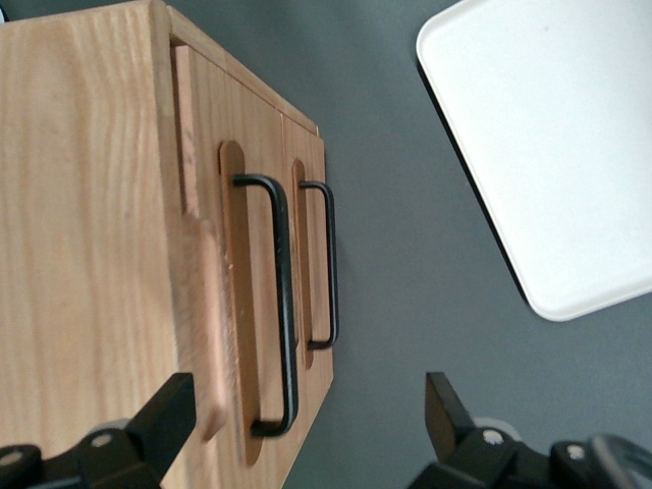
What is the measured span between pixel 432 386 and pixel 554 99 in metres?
0.443

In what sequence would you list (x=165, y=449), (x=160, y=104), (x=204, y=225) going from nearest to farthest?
(x=165, y=449) < (x=160, y=104) < (x=204, y=225)

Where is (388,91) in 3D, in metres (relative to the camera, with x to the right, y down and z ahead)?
(0.072, -0.190, 0.484)

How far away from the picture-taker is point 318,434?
1.824 feet

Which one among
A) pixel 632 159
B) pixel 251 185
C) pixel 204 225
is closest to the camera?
pixel 204 225

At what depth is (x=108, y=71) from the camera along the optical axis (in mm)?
190

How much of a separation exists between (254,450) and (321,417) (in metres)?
0.307

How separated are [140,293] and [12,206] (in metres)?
0.092

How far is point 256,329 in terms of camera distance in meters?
0.271

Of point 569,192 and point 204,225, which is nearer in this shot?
point 204,225

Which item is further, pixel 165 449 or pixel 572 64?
pixel 572 64

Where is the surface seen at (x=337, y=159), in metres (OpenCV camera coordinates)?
(0.009, -0.110, 0.507)

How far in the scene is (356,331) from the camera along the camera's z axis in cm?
52.7

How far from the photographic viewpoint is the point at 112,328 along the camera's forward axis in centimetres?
20.4

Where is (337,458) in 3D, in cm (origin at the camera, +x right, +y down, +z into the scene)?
(1.0, 30.4, 55.3)

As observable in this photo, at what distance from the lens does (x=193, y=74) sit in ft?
0.672

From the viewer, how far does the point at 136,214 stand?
0.194 meters

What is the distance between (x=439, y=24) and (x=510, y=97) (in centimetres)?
12.0

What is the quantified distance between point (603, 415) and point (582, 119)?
0.352m

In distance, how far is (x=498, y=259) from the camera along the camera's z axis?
0.477 m

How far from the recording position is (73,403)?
0.215 m

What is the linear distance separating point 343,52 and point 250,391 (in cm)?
41.7

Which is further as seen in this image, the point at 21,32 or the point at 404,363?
the point at 404,363
